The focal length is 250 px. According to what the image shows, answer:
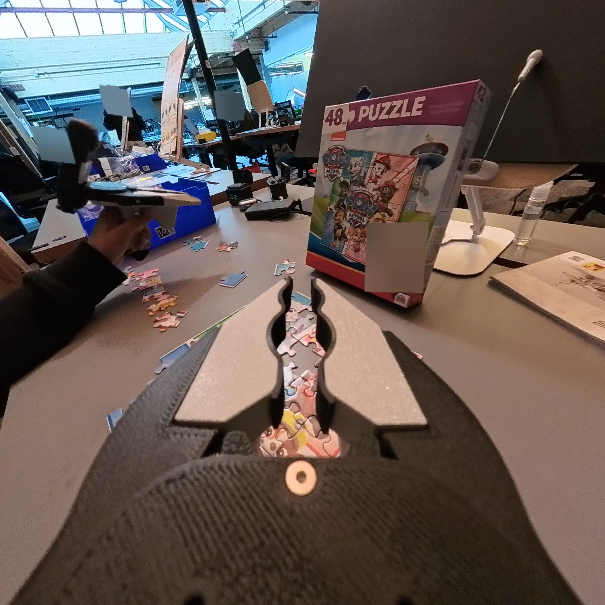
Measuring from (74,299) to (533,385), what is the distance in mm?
563

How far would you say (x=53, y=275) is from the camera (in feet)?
1.208

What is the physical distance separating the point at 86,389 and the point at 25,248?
207.0 cm

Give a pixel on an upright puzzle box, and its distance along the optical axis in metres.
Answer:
[393,196], 0.280 metres

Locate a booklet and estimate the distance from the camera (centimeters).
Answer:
(556, 288), 29.2 centimeters

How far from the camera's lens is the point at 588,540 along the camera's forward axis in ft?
0.468

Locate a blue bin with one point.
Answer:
[183, 216]

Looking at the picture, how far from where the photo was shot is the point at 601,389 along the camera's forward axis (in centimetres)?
20.4

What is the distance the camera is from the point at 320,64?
0.409 meters

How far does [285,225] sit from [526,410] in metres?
0.532

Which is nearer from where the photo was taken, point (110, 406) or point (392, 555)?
point (392, 555)

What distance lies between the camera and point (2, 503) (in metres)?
0.209

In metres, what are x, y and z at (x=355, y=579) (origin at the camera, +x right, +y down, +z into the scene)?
(0.008, 0.042, 0.038)

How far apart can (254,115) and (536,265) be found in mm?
3628

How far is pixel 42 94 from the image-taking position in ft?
16.133

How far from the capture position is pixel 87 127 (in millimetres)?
340

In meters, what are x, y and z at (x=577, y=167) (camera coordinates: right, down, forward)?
(1.537, -0.752, 1.417)

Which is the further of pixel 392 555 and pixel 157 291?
pixel 157 291

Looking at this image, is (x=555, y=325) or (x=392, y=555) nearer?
(x=392, y=555)

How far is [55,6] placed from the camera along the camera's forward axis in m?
4.471
